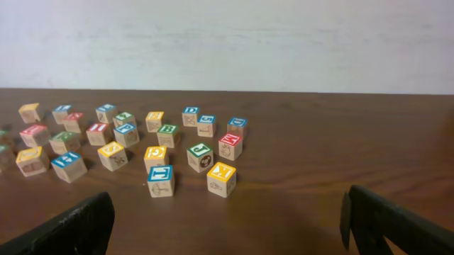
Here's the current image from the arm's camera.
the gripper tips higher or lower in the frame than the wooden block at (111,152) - Lower
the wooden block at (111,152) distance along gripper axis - 22.8 centimetres
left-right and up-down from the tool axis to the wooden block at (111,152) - Left 17.5 centimetres, down 11.0 centimetres
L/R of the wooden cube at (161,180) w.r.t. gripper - Left
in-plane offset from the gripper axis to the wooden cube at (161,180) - Left 8.3 centimetres, down 11.6 centimetres
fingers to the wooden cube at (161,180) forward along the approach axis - 16.9 centimetres
